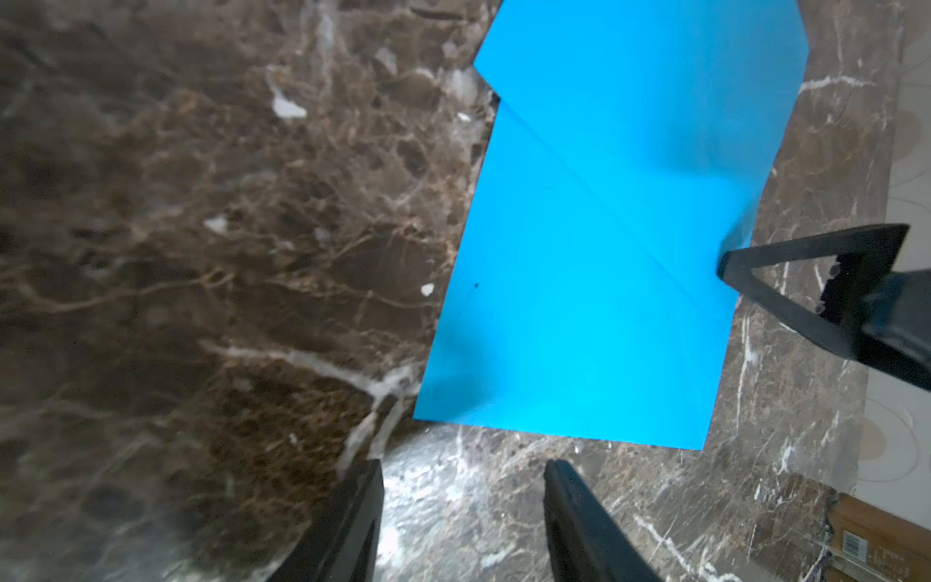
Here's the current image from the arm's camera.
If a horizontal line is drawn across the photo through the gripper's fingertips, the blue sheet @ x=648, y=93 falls above it.
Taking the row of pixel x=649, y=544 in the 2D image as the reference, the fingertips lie above it.
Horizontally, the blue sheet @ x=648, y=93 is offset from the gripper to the right.
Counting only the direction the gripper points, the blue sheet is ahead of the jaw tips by 10.0 centimeters.
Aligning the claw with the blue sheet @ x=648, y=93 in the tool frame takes 8.1 centimeters right and 9.6 centimeters up.
